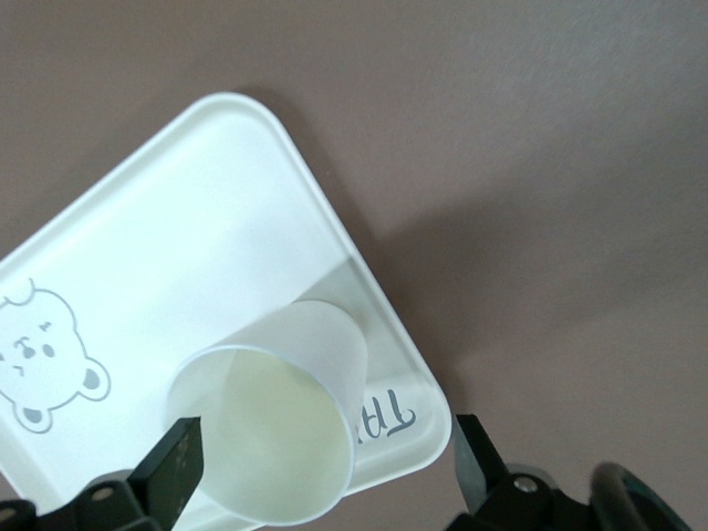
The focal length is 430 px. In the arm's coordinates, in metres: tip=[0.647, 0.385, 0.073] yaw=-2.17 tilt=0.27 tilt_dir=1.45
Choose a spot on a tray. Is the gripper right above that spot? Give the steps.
Tray: pixel (212, 229)
Spot straight below the gripper: (361, 358)
Gap right in the picture ≈ -0.083 m
Gap up in the picture ≈ 0.063 m
Picture right, in the arm's axes = (cos(yaw), sin(yaw)) = (cos(-2.17), sin(-2.17)) = (-0.564, -0.826)
Picture up, in the arm's axes = (-sin(yaw), cos(yaw)) = (0.826, -0.564)
Move = gap right · picture right + gap up · picture up = -0.083 · (-0.564, -0.826) + 0.063 · (0.826, -0.564) = (0.099, 0.033) m
Goal = tip + move = (0.647, 0.385) + (0.099, 0.033) = (0.746, 0.418) m
Length of the move = √(0.099² + 0.033²) = 0.104 m
Lined up (within 0.02 m)? 0.104 ≥ 0.02, so no
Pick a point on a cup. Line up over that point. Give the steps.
Cup: pixel (267, 431)
Spot straight below the gripper: (361, 358)
Gap right in the picture ≈ -0.036 m
Gap up in the picture ≈ -0.022 m
Picture right, in the arm's axes = (cos(yaw), sin(yaw)) = (cos(-2.17), sin(-2.17)) = (-0.564, -0.826)
Picture up, in the arm's axes = (-sin(yaw), cos(yaw)) = (0.826, -0.564)
Move = gap right · picture right + gap up · picture up = -0.036 · (-0.564, -0.826) + (-0.022) · (0.826, -0.564) = (0.002, 0.042) m
Goal = tip + move = (0.647, 0.385) + (0.002, 0.042) = (0.649, 0.427) m
Length of the move = √(0.002² + 0.042²) = 0.042 m
Lined up before the move (within 0.02 m)? 0.042 ≥ 0.02, so no
